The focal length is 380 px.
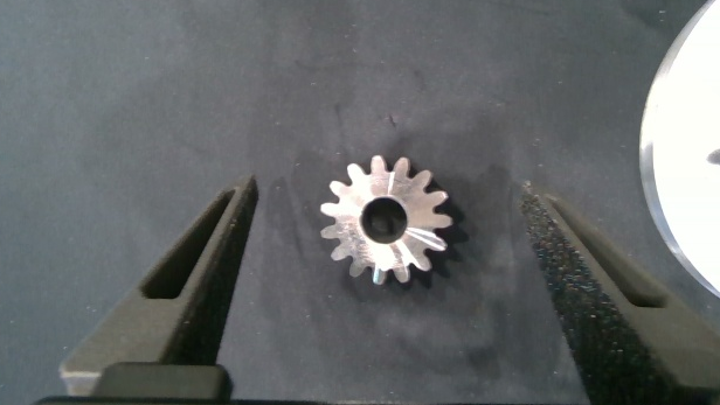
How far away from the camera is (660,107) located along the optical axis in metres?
0.129

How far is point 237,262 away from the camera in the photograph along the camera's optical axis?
4.11 inches

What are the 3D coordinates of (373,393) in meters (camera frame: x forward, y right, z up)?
(0.154, 0.005, -0.078)

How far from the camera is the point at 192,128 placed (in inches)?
5.94

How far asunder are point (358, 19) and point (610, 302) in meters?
0.122

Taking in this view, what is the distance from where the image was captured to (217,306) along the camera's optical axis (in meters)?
0.088

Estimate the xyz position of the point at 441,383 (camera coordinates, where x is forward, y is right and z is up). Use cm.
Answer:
(15.1, 3.2, -7.2)

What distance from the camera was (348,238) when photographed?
0.125m

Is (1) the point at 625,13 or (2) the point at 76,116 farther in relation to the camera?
(2) the point at 76,116

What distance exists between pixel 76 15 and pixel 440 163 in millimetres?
158

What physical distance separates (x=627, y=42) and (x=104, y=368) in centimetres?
17.5

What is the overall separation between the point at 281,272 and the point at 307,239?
0.018 metres

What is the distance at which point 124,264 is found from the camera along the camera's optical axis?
0.159 m

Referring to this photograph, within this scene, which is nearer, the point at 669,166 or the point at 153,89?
the point at 669,166

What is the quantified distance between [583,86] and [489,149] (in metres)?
0.040

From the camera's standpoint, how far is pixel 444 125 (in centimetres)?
14.2

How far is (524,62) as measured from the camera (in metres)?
0.137

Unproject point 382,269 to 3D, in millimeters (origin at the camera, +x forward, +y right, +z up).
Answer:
(124, 7, -22)

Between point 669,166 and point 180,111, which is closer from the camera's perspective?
point 669,166

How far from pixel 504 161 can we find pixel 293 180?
8.0 cm

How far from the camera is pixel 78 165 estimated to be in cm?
15.7
